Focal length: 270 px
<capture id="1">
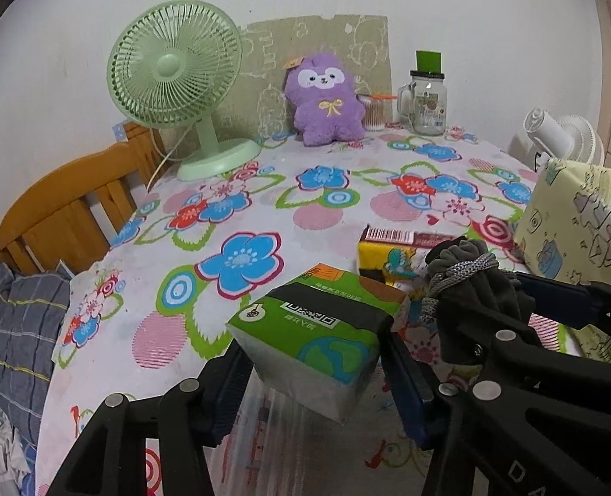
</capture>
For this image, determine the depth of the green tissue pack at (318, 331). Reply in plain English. I'd estimate 9.1 centimetres.
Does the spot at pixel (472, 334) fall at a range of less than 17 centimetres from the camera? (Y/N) Y
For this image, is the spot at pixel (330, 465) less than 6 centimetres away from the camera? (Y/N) N
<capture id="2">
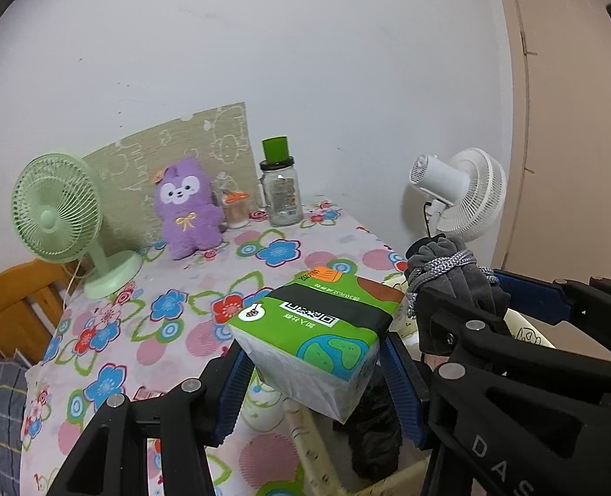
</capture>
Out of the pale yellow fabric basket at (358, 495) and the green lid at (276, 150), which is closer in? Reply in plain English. The pale yellow fabric basket is nearer the lens.
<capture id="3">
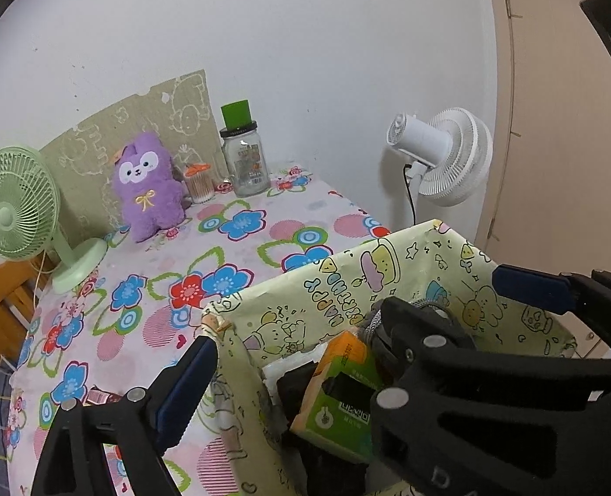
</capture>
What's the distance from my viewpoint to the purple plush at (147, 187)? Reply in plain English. 44.0 centimetres from the camera.
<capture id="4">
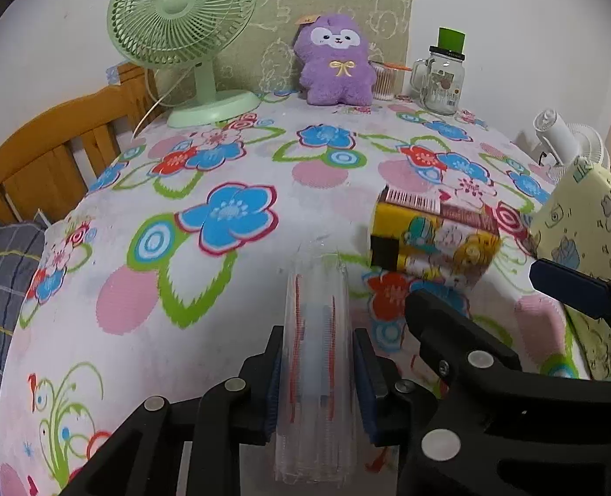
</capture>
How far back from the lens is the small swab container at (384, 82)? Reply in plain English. 44.8 centimetres from the camera.
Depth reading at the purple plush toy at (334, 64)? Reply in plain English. The depth is 38.2 centimetres.
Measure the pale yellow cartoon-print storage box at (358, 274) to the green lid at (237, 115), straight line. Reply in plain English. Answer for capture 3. Estimated: 39.2 centimetres.
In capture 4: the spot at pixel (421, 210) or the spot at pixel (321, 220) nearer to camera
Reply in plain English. The nearer one is the spot at pixel (421, 210).
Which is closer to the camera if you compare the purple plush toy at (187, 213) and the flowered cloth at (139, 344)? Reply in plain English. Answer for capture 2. The flowered cloth is nearer the lens.
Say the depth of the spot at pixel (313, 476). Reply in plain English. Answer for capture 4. About 6.3 centimetres from the camera.
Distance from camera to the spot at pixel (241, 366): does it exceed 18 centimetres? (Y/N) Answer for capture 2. N
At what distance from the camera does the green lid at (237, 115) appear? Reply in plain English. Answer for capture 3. I'd estimate 43.5 centimetres.
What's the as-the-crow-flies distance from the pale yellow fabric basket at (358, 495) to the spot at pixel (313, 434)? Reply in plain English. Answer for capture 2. 4.6 centimetres
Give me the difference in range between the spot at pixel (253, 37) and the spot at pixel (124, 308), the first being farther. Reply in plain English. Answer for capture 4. The spot at pixel (253, 37) is farther by 27.6 centimetres.
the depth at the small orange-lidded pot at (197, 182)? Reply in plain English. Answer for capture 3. Somewhere near 51.7 centimetres.
